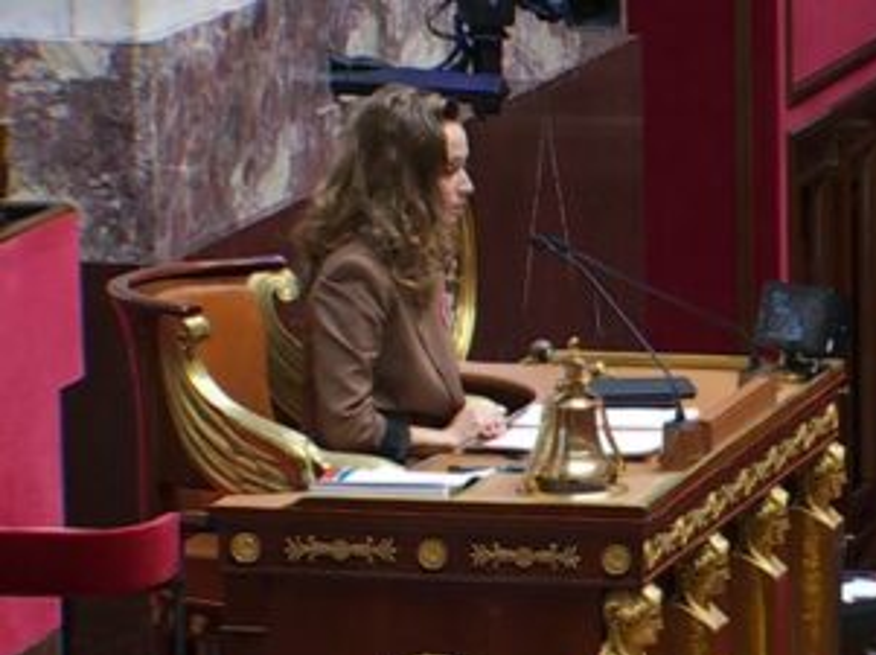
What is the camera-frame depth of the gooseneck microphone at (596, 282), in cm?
1204.7
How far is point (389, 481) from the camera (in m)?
10.375
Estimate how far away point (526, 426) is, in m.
11.461
